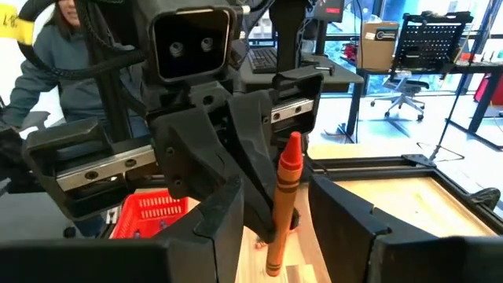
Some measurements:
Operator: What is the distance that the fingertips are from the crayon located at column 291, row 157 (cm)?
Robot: 2.4 centimeters.
